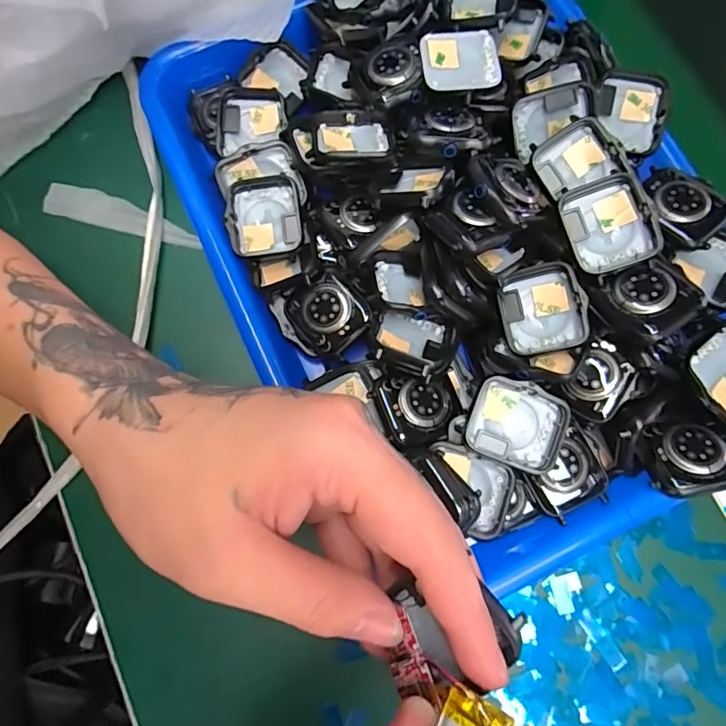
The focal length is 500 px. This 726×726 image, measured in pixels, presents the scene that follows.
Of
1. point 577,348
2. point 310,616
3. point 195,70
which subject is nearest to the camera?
point 310,616

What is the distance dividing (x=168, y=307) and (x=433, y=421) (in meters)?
0.179

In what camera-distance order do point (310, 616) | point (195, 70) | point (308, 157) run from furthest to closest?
1. point (195, 70)
2. point (308, 157)
3. point (310, 616)

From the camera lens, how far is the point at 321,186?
27.7 cm

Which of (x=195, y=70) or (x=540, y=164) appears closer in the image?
(x=540, y=164)

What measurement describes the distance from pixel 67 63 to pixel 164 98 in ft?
0.164

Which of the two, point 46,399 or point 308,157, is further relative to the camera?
point 308,157

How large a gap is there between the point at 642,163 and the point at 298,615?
26.6 centimetres

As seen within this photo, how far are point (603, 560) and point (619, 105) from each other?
0.237 m

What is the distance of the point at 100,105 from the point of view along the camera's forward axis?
296 millimetres

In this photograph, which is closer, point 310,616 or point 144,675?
point 310,616

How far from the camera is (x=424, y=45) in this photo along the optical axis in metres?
0.247

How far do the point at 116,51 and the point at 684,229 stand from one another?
1.044 ft

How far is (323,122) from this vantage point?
26.3cm

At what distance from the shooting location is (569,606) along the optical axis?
0.825ft

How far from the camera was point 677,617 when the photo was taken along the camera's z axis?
25.1cm

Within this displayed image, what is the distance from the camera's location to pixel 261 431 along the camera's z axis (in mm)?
146

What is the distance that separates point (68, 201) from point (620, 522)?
1.106 feet

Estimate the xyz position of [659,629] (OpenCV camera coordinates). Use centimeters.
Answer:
(14.5, 12.9, 25.0)

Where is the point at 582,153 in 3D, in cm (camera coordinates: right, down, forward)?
(10.8, -10.4, 24.1)

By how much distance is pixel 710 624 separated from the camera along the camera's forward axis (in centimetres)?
24.9

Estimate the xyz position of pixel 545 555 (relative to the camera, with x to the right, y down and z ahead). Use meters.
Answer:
(0.083, 0.086, 0.233)

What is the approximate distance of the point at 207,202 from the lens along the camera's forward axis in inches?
10.35
